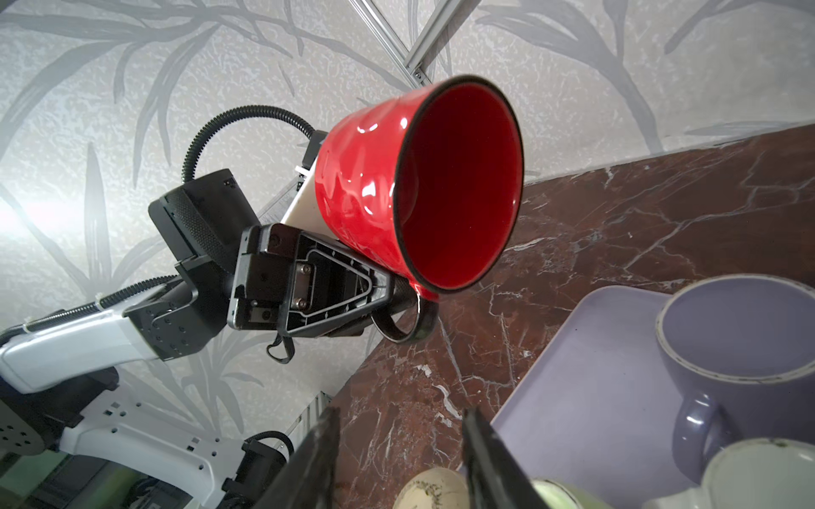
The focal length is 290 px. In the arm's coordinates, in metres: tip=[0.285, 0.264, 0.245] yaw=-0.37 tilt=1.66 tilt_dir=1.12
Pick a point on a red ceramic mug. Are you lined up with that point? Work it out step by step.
Red ceramic mug: pixel (394, 158)
Going straight down, the gripper lands: below the image
Error right in the image ≈ 0.052 m
Error up in the image ≈ 0.037 m
Image right, in the arm's axes = (cos(yaw), sin(yaw)) = (cos(-0.37), sin(-0.37)) = (0.932, -0.362)
Image up, in the arm's axes = (-sin(yaw), cos(yaw)) = (0.362, 0.932)
Move = error right × image right + error up × image up = 0.052 × (0.932, -0.362) + 0.037 × (0.362, 0.932) = (0.062, 0.016) m
New position = tip + move = (0.285, 0.264) + (0.062, 0.016) = (0.347, 0.280) m
Length of the move = √(0.062² + 0.016²) = 0.064 m
Lined up (within 0.02 m)? 0.064 ≥ 0.02, so no
